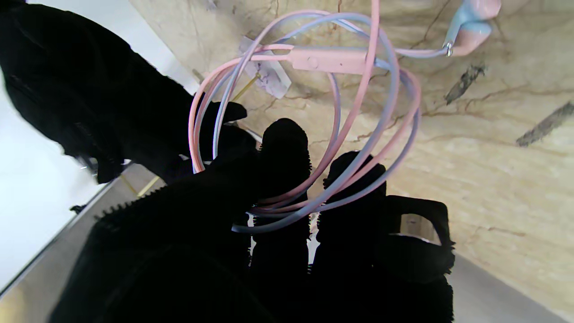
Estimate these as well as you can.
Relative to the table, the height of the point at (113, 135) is 0.186 m.
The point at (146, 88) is 0.146 m above the table.
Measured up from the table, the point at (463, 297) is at 0.047 m.
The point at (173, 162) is 0.173 m above the table.
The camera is 0.152 m above the table.
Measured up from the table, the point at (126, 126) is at 0.175 m.
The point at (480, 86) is 0.000 m above the table.
